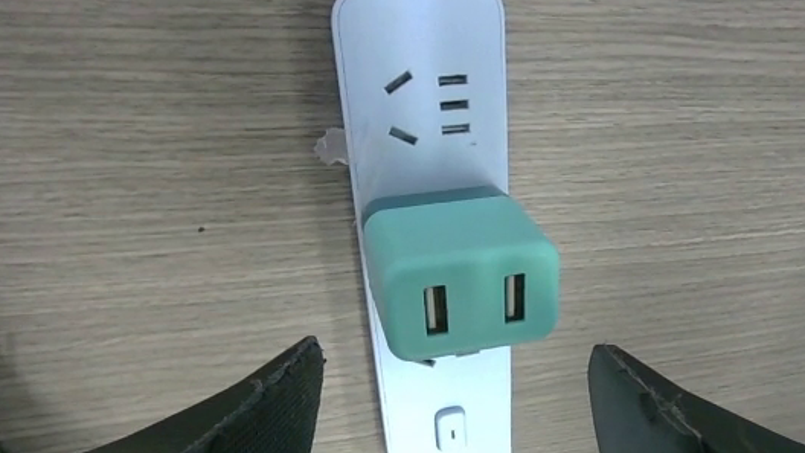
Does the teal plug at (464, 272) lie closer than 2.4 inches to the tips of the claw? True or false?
true
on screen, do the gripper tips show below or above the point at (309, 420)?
above
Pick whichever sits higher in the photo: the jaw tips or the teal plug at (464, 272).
the teal plug at (464, 272)
